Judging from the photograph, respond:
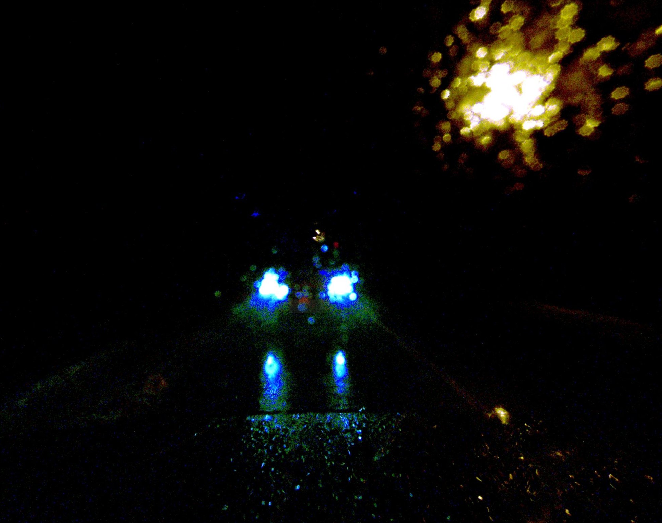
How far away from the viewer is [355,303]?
993 cm

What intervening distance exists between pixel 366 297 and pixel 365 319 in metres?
3.84

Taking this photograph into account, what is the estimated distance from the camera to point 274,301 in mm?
6123

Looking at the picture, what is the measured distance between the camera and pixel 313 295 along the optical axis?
6.10 metres

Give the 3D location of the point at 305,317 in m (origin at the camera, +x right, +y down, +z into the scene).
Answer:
(-0.50, 1.10, 6.03)

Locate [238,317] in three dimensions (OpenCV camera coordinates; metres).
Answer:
(-2.41, 1.48, 7.94)

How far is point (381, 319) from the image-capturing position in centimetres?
768

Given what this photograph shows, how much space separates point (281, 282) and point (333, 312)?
1.31 meters

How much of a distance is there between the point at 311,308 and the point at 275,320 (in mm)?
782

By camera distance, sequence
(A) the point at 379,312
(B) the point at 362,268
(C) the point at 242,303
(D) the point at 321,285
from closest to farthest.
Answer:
(D) the point at 321,285 → (A) the point at 379,312 → (C) the point at 242,303 → (B) the point at 362,268

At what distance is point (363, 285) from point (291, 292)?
9769mm

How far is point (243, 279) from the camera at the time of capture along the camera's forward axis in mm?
17958

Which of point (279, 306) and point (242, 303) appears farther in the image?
point (242, 303)

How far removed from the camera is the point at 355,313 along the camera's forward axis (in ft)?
27.7

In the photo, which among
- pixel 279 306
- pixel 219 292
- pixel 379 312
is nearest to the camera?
pixel 279 306

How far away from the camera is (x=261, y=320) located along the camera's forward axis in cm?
646

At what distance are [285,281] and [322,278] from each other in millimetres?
843

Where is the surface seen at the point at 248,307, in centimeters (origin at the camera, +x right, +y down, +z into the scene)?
(-256, 142, 938)

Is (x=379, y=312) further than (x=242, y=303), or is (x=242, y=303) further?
(x=242, y=303)

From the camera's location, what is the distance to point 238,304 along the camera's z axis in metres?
9.92

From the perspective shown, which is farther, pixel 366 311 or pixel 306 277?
pixel 366 311

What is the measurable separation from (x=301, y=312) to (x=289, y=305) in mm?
284

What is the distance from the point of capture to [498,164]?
11899 mm
